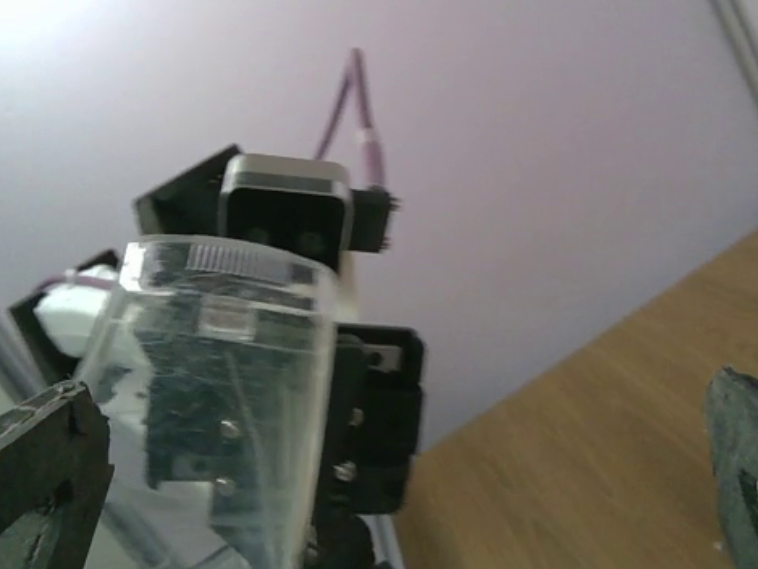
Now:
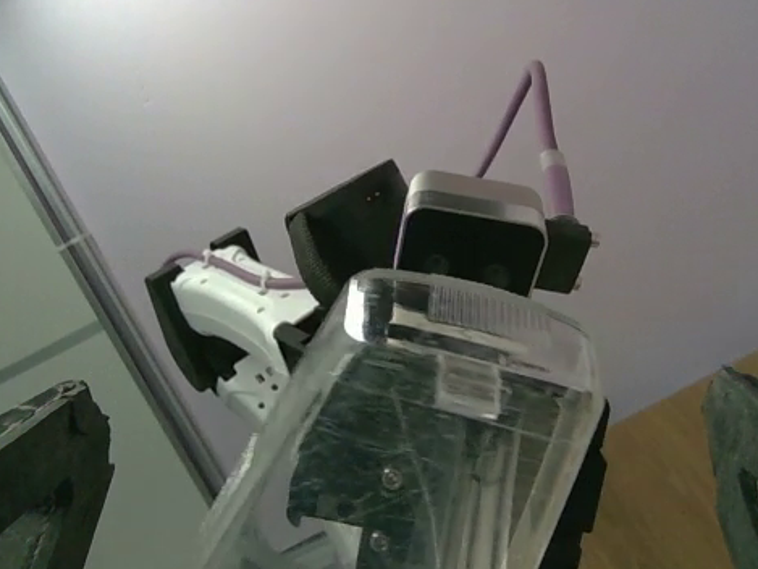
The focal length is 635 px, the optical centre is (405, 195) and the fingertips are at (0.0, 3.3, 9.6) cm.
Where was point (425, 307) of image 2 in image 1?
[185, 259]
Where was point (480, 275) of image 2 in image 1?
[294, 242]
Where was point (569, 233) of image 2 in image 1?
[373, 200]
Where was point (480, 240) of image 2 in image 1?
[294, 212]
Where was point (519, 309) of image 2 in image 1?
[266, 255]
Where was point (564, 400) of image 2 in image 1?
[305, 320]
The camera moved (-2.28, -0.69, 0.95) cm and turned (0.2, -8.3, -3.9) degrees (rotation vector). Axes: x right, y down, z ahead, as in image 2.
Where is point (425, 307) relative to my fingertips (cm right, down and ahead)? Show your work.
Same point in image 1: (185, 259)
Lens distortion: small
Corrected for the turn = (185, 259) rotated by (-0.2, 8.3, 3.9) degrees = (280, 247)
Shift in x = 280 - 425 = -145 px
Pixels from centre = 280 - 405 = -125 px
Depth = (focal length × move right - pixels from centre × move ahead) / shift = (635 × (-2.28) - (-125) × 0.95) / (-145) = (-1447.8 - (-118.75)) / (-145) = -1329.05 / (-145) = 9.2 cm
Right of the camera = (x - centre x) × depth / focal length = (425 - 405) × 9.2 / 635 = 0.3 cm
Down from the camera = (y - centre y) × depth / focal length = (307 - 195) × 9.2 / 635 = 1.6 cm
Offset = (right, down, depth) - fingertips = (0.3, 1.6, 9.2) - (0.0, 3.3, 9.6) = (0.3, -1.7, -0.4) cm
Between the fingers? maybe
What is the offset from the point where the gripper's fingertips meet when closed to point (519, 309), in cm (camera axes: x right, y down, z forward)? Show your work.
Same point in image 1: (266, 255)
Lens distortion: small
Corrected for the turn = (266, 255) rotated by (-0.2, 8.3, 3.9) degrees = (356, 250)
Shift in x = 356 - 519 = -163 px
Pixels from centre = 356 - 405 = -49 px
Depth = (focal length × move right - pixels from centre × move ahead) / shift = (635 × (-2.28) - (-49) × 0.95) / (-163) = (-1447.8 - (-46.55)) / (-163) = -1401.25 / (-163) = 8.6 cm
Right of the camera = (x - centre x) × depth / focal length = (519 - 405) × 8.6 / 635 = 1.5 cm
Down from the camera = (y - centre y) × depth / focal length = (309 - 195) × 8.6 / 635 = 1.5 cm
Offset = (right, down, depth) - fingertips = (1.5, 1.5, 8.6) - (0.0, 3.3, 9.6) = (1.5, -1.8, -1.0) cm
Between the fingers? no
